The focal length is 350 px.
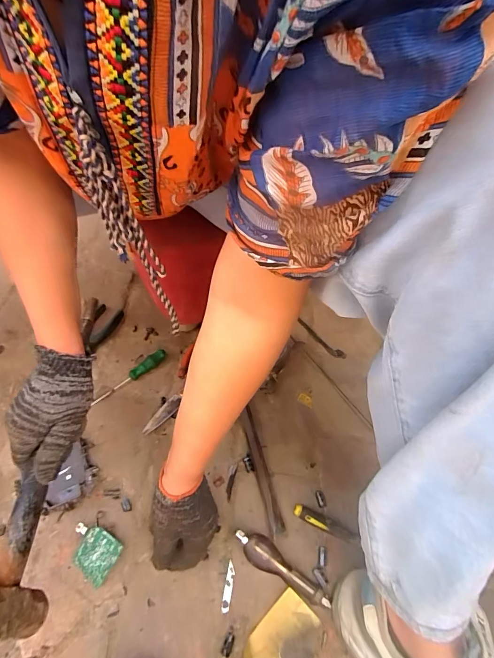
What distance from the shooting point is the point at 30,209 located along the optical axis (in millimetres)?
333

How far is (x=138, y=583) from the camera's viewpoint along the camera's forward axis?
1.390ft

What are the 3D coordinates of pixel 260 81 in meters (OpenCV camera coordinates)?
(0.007, -0.117, 0.167)

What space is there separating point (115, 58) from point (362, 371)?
57.2 cm

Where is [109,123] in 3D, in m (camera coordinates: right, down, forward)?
(-0.078, -0.117, 0.200)

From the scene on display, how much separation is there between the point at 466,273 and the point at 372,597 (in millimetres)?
355

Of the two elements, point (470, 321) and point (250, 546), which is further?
point (250, 546)

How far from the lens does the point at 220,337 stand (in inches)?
12.12

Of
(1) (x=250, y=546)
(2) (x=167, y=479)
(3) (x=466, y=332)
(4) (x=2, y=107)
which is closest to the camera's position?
(3) (x=466, y=332)

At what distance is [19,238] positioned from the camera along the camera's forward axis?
13.07 inches

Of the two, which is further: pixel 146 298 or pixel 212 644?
pixel 146 298

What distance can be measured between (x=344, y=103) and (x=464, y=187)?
68mm

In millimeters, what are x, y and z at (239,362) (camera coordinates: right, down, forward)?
(-6, 29, 305)

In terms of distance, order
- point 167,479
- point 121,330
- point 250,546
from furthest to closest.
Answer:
point 121,330 > point 250,546 > point 167,479

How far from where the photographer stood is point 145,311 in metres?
0.68

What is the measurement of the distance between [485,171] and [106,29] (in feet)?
0.59

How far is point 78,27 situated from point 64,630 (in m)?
0.55

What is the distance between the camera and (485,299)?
0.17 meters

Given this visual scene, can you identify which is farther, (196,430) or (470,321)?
(196,430)

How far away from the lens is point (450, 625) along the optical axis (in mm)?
287

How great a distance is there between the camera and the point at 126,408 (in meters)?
0.56

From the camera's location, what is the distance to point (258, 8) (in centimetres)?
15.9

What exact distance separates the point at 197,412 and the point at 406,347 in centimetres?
20.3
